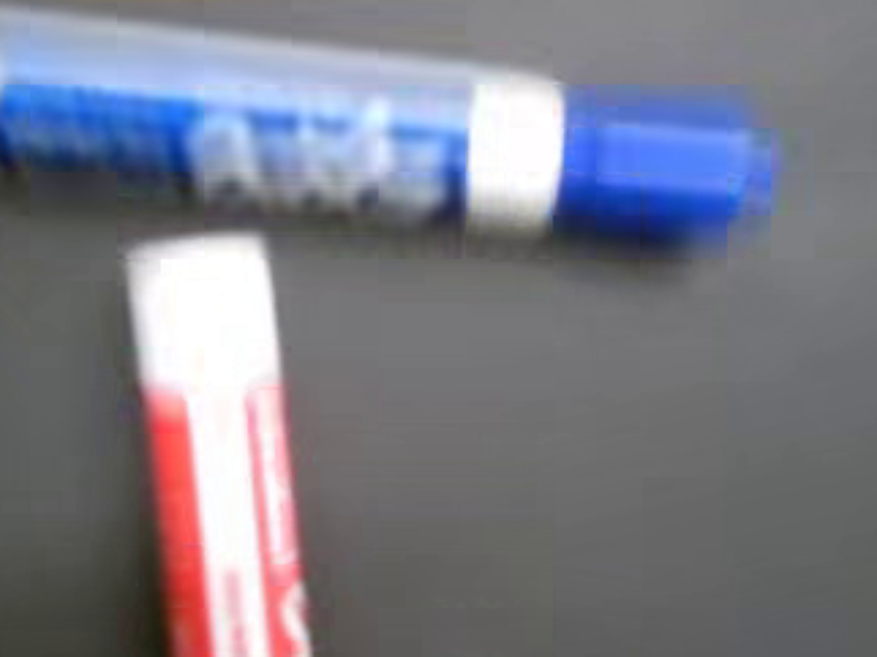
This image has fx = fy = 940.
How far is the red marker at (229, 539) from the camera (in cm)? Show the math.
Real span ≈ 1.7 cm
Edges: (161, 547), (296, 532)
Span in the image = sqrt((296 - 161)^2 + (547 - 532)^2) = 136 px
Depth = focal length * real span / span in the image = 940 * 1.7 / 136 = 11.8 cm
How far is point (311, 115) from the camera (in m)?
0.129
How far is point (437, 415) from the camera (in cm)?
14.3
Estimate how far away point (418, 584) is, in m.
0.140
